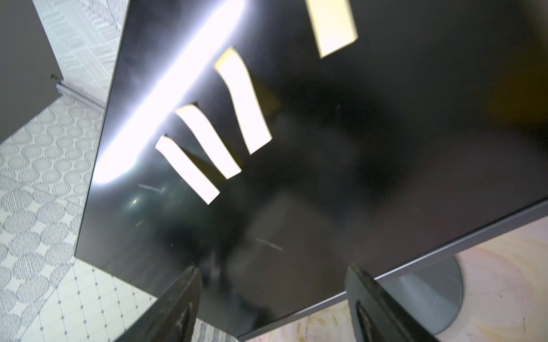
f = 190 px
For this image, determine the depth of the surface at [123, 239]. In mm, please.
288 mm
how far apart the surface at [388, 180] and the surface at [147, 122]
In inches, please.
9.1 in
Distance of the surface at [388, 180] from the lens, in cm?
17.6 cm
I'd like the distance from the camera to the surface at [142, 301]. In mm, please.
672 mm
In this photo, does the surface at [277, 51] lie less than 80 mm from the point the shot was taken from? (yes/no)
no
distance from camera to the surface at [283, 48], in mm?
136 mm
